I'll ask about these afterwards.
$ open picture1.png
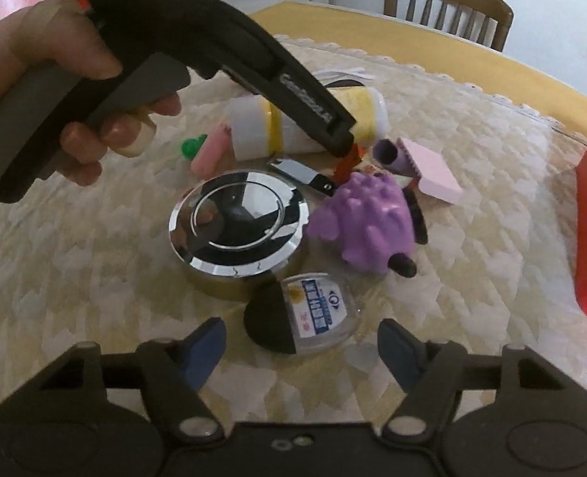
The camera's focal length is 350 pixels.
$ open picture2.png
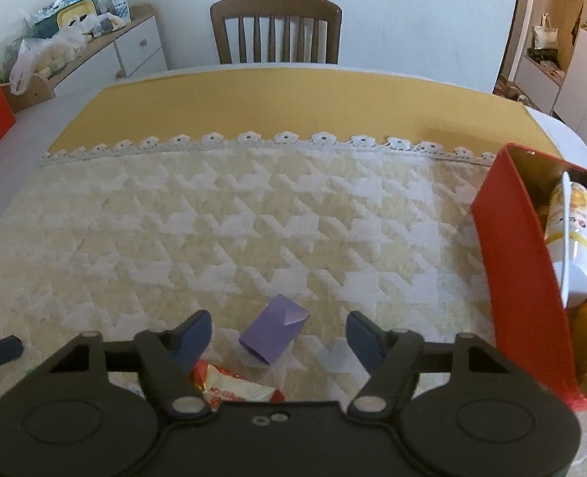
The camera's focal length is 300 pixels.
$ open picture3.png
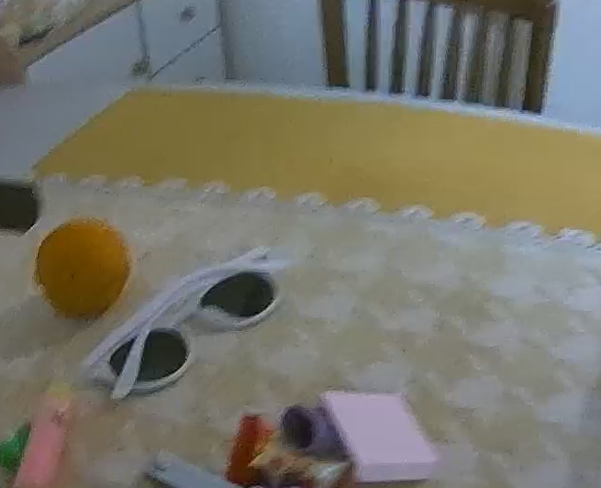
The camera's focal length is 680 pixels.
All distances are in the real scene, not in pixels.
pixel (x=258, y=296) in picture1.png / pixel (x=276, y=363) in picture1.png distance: 3.3 cm
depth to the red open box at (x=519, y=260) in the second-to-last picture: 14.9 cm
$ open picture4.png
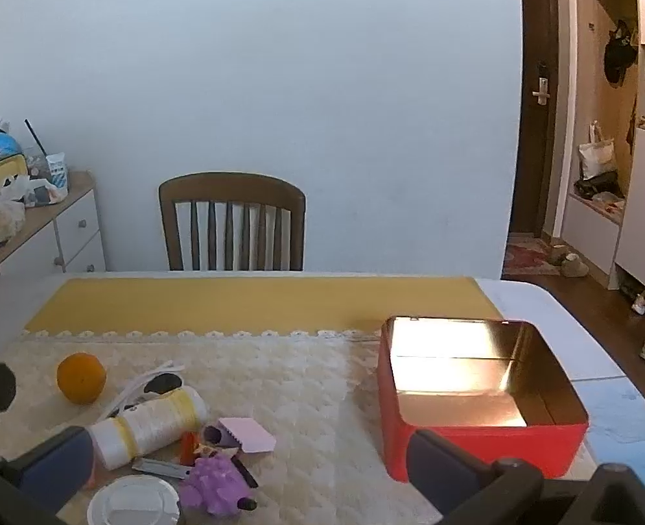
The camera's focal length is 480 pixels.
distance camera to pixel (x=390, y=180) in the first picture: 17.6 cm
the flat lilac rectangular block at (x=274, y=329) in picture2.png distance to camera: 16.0 cm
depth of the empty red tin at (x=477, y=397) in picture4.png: 50.9 cm
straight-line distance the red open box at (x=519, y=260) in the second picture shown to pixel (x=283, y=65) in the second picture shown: 38.2 cm
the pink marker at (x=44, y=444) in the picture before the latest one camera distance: 28.5 cm
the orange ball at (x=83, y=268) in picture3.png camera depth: 35.6 cm
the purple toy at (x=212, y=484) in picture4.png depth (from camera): 32.5 cm
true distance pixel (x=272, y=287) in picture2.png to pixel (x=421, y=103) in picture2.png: 28.9 cm
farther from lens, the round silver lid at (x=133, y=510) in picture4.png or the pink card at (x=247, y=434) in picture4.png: The pink card
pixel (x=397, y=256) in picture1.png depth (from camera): 16.5 cm
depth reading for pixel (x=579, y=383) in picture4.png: 52.4 cm
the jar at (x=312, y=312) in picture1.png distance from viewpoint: 15.9 cm
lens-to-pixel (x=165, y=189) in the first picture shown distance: 23.6 cm
